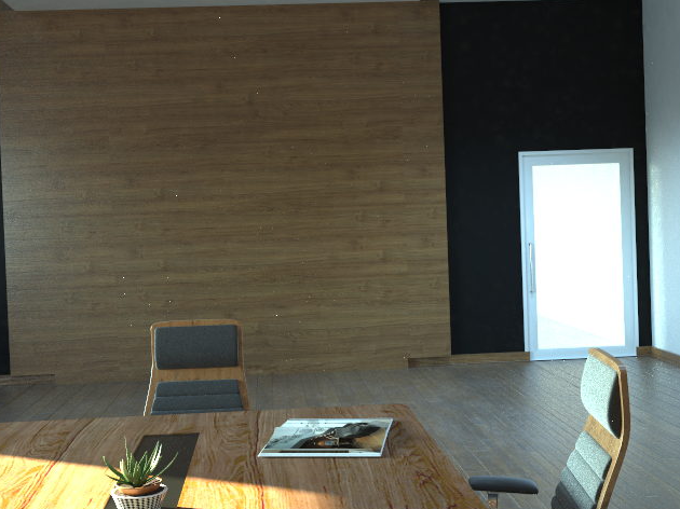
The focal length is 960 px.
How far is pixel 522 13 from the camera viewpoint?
983 centimetres

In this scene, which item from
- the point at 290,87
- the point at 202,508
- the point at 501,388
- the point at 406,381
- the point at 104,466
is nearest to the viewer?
the point at 202,508

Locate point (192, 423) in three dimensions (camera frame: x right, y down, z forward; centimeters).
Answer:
(-55, 63, 358)

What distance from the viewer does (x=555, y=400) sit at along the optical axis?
7.84m

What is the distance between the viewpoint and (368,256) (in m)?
9.69

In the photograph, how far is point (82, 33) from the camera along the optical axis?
9393mm

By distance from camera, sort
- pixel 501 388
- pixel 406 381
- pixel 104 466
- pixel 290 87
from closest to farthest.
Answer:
pixel 104 466
pixel 501 388
pixel 406 381
pixel 290 87

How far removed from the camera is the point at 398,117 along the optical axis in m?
9.66

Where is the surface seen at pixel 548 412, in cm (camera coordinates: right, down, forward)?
(160, 121, 738)

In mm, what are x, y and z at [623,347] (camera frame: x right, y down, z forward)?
(2943, 969, 10032)

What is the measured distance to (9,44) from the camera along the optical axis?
934 cm

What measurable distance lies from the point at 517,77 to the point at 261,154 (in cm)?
275

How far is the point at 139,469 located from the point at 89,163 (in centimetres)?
739

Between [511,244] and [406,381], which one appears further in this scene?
[511,244]

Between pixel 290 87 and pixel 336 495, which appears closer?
pixel 336 495

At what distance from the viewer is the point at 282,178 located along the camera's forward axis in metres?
9.59

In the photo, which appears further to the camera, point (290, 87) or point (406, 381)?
point (290, 87)

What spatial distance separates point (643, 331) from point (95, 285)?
5649 mm

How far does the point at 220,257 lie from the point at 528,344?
3.29 metres

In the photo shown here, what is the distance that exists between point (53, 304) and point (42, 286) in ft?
0.69

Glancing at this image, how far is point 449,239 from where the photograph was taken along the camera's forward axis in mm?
9849

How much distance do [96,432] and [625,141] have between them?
776 centimetres

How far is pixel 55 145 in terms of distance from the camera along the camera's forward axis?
9408 millimetres
